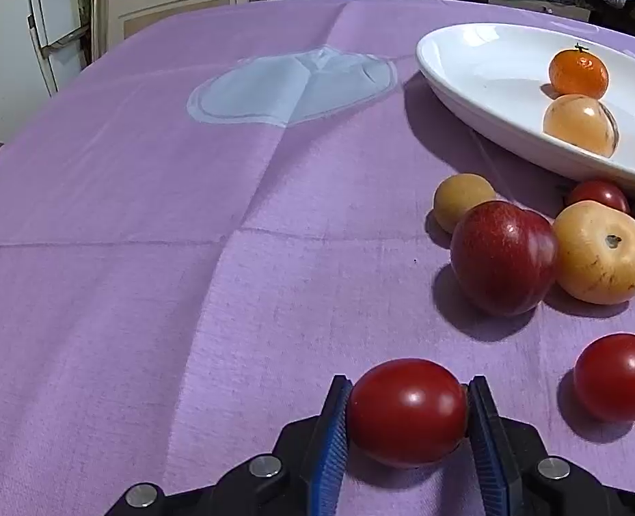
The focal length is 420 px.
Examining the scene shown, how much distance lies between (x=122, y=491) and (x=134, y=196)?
16.3 centimetres

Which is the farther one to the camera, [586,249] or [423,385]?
[586,249]

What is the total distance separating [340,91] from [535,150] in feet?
0.535

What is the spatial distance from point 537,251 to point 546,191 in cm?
9.5

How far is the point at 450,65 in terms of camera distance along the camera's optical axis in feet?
0.933

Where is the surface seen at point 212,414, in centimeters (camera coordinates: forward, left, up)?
(13.3, 3.8, -5.2)

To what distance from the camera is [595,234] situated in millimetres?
135

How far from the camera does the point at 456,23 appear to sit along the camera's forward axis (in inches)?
17.61

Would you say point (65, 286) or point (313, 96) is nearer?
point (65, 286)

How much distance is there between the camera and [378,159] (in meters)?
0.228

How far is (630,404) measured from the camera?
96 mm

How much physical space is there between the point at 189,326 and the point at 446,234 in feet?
0.383

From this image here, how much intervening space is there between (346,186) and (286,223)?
38mm

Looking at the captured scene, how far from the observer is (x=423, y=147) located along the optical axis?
234mm

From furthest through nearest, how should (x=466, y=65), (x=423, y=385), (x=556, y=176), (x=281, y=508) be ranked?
(x=466, y=65) > (x=556, y=176) > (x=423, y=385) > (x=281, y=508)

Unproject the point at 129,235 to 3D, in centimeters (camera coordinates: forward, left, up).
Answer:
(20.4, 9.9, 1.3)

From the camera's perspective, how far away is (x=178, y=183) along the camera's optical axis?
232 millimetres

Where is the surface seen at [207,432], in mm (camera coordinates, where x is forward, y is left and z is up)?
(129, 39, -57)

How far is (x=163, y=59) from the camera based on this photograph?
419mm

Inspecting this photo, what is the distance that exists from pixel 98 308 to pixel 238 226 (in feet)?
0.253

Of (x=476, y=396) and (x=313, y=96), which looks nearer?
(x=476, y=396)

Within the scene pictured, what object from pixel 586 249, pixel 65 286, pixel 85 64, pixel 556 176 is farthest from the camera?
pixel 85 64

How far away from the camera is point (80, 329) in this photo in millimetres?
165
